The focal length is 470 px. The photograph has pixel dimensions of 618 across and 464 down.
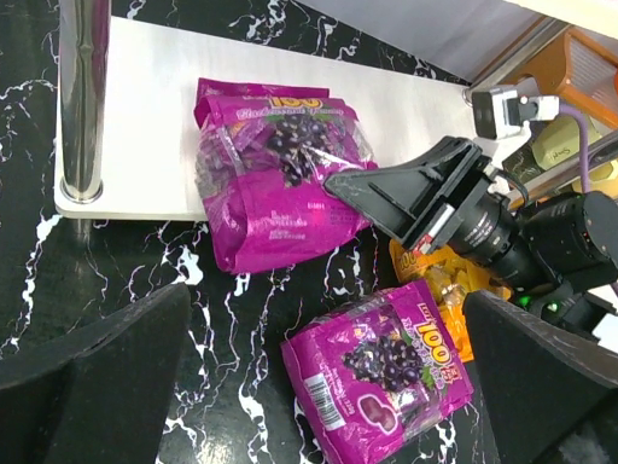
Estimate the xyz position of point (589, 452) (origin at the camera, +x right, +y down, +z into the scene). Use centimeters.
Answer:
(4.7, 3.7, 7.6)

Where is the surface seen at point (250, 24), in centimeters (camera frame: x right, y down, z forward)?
(-7.4, -26.2, 59.9)

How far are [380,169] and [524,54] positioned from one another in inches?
11.64

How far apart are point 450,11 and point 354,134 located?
360mm

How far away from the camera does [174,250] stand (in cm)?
45.5

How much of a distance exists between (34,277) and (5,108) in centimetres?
16.3

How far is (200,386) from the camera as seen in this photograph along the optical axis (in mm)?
420

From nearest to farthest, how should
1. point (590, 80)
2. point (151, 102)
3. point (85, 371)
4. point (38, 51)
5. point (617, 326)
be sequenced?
point (85, 371), point (617, 326), point (151, 102), point (38, 51), point (590, 80)

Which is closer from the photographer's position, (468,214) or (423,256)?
(468,214)

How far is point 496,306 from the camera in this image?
0.123m

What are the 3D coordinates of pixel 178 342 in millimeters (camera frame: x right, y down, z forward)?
(-38, 32, 139)

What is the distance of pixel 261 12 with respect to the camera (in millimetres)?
613

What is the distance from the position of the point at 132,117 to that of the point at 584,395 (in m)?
0.414

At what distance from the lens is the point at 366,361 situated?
1.376 ft

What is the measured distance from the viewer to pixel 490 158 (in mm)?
371

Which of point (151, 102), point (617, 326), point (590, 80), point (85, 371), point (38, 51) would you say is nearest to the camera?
point (85, 371)

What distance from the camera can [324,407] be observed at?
393mm

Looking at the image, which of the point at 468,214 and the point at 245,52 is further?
the point at 245,52

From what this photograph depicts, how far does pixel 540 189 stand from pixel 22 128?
20.82 inches

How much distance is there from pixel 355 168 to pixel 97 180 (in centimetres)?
19.8

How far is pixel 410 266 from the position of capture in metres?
0.513

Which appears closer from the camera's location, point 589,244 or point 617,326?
point 589,244

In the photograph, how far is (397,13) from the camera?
0.653 metres
